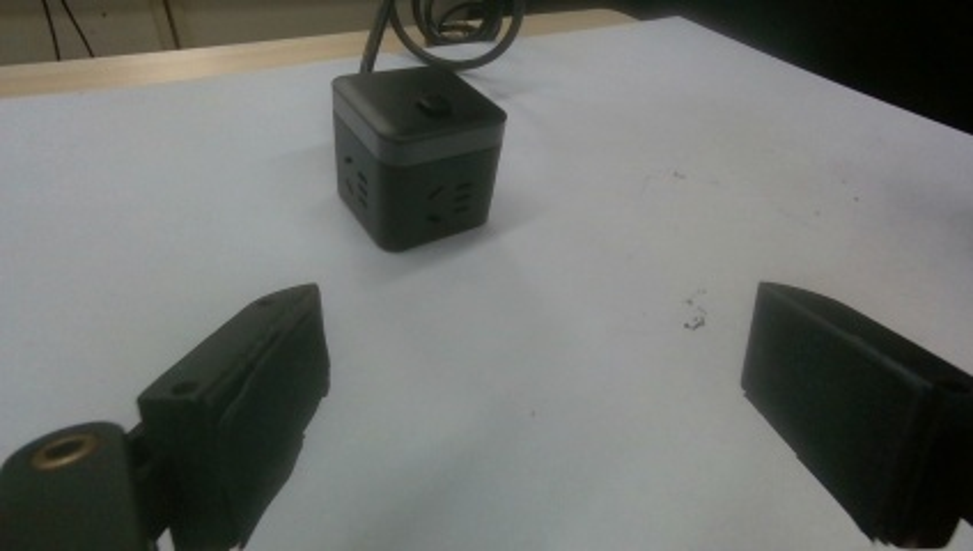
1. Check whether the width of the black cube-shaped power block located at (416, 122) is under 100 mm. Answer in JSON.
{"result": true}
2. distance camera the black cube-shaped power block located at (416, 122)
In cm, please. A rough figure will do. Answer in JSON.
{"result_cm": 19}
